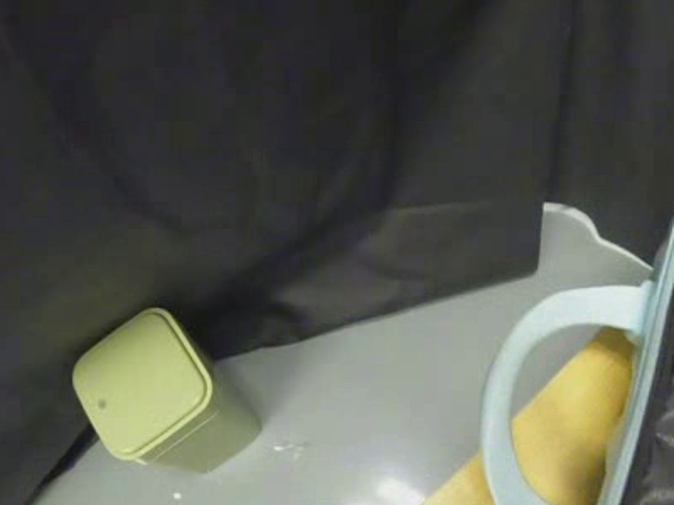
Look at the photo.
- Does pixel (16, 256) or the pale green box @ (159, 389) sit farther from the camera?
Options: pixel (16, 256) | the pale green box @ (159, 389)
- the pale green box @ (159, 389)
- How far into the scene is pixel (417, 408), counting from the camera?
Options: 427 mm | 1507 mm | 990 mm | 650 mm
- 990 mm
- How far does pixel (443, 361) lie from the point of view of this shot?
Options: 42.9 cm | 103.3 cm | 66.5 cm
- 103.3 cm
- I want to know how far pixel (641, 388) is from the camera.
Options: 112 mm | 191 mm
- 191 mm
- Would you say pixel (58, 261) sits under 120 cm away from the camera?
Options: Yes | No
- Yes
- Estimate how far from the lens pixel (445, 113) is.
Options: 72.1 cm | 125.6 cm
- 72.1 cm
